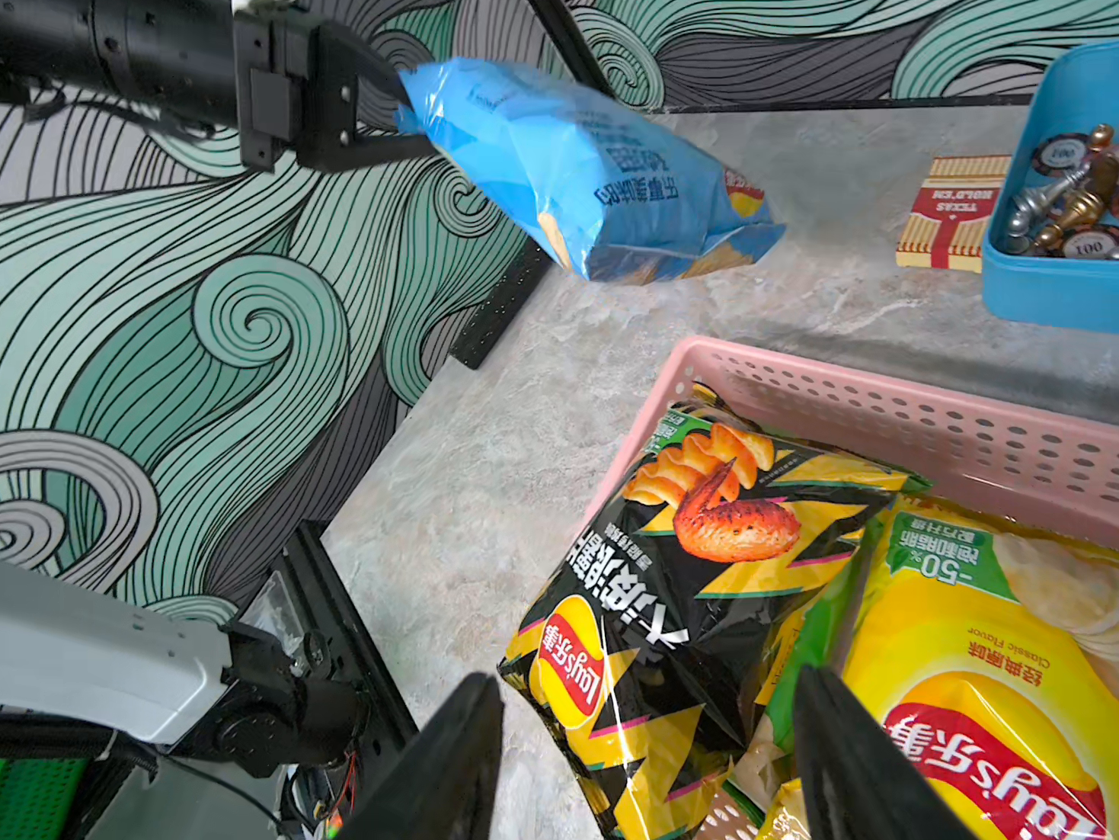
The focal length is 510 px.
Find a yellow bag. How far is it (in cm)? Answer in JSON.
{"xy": [1027, 655], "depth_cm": 22.2}
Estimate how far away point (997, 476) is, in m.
0.32
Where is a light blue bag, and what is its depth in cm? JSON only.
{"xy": [631, 207], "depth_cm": 22.5}
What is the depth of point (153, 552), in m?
0.60
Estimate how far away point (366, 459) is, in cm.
74.1
